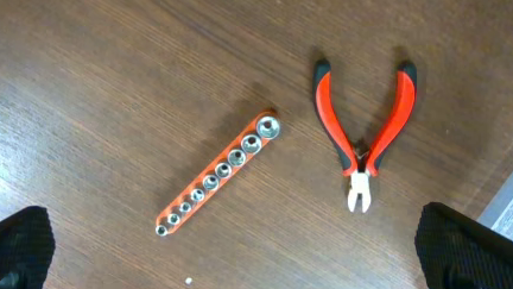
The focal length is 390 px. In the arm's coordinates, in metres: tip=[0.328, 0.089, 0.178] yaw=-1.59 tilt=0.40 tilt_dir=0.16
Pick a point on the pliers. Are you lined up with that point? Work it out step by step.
Pliers: pixel (361, 164)
Spot straight below the gripper: (255, 122)
Error right in the image ≈ 0.075 m
Error up in the image ≈ -0.030 m
Image right, in the arm's axes = (cos(yaw), sin(yaw)) = (cos(-1.59), sin(-1.59)) = (-0.019, -1.000)
Image up, in the arm's axes = (-sin(yaw), cos(yaw)) = (1.000, -0.019)
Move = error right × image right + error up × image up = 0.075 × (-0.019, -1.000) + (-0.030) × (1.000, -0.019) = (-0.031, -0.074) m
Target = tip + move = (0.328, 0.089) + (-0.031, -0.074) = (0.297, 0.015) m
Length of the move = √((-0.031)² + (-0.074)²) = 0.080 m
Lined up (within 0.02 m)? 0.080 ≥ 0.02, so no
